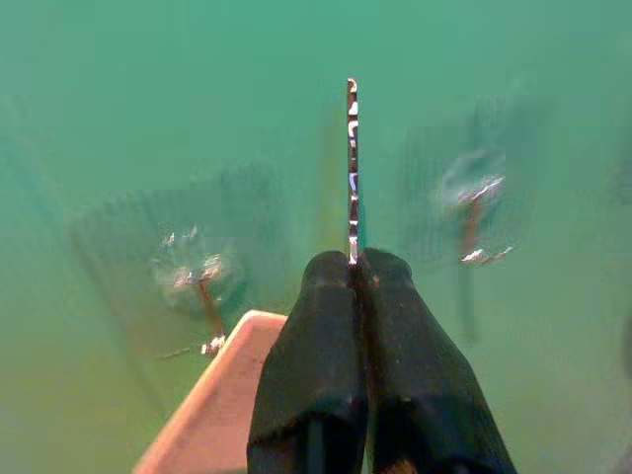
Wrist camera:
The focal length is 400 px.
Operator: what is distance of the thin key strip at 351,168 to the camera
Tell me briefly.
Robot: Measured from the camera, the thin key strip at 351,168 is 10.9 centimetres away.
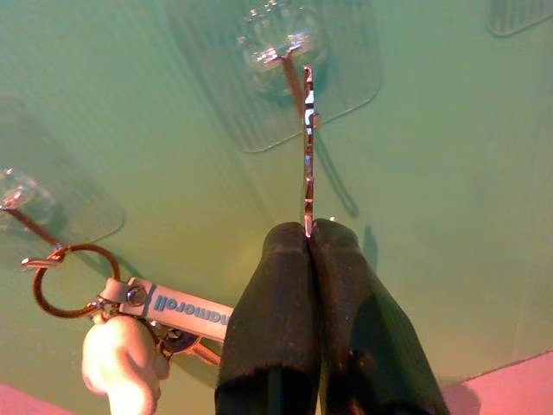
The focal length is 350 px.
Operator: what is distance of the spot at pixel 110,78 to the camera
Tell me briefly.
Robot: Measured from the camera, the spot at pixel 110,78 is 9.9 centimetres away.
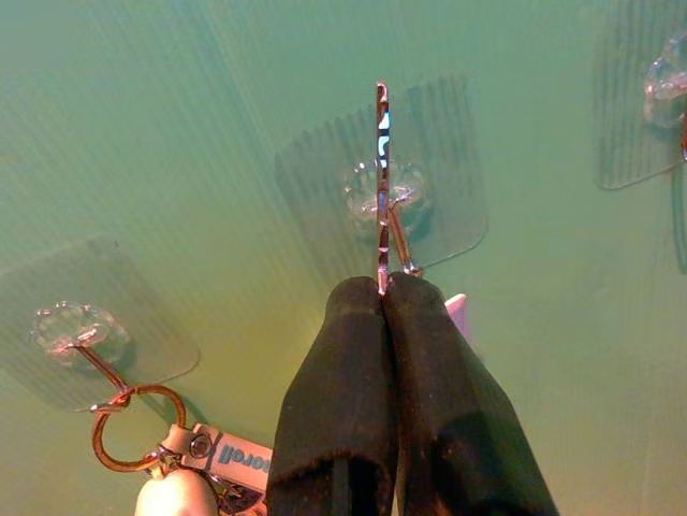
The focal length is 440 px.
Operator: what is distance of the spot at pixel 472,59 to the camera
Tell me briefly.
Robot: Measured from the camera, the spot at pixel 472,59 is 11.1 centimetres away.
